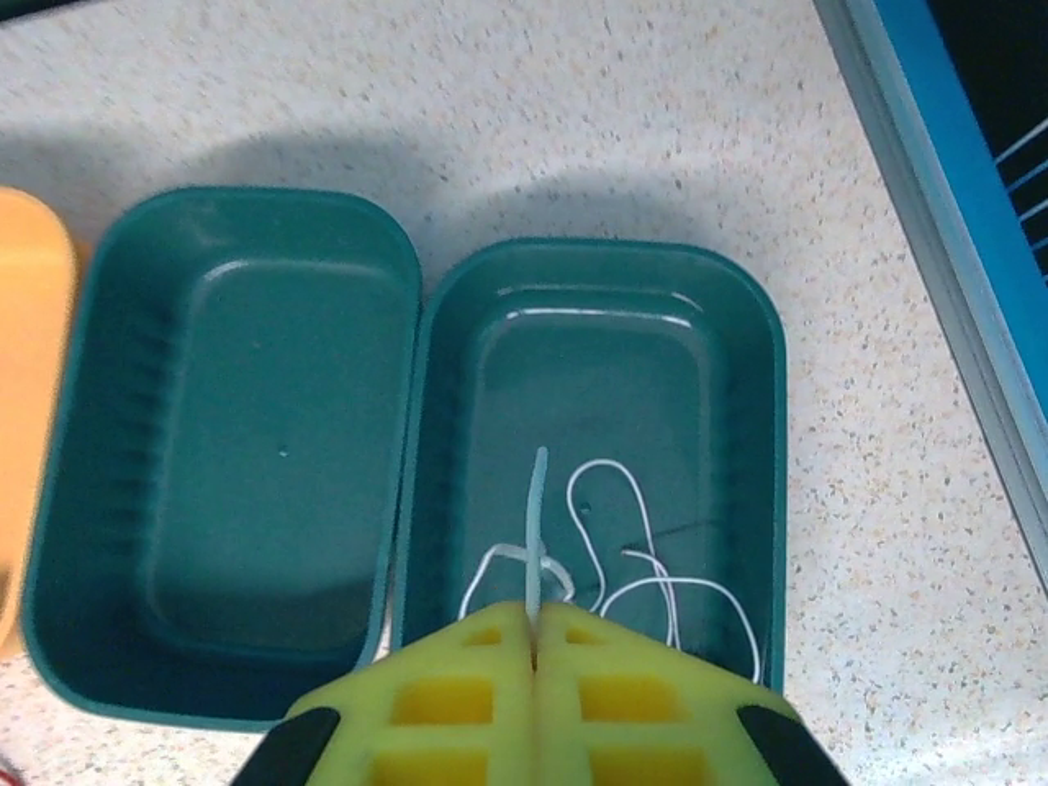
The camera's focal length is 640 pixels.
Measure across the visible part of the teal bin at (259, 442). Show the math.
Real size ≈ 33.0 cm
Edge pixels: (51, 455), (784, 469)
Size in pixels = √((784 - 51)² + (469 - 455)²) = 733 px
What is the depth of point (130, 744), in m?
0.33
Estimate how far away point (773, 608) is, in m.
0.27
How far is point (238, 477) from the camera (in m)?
0.35
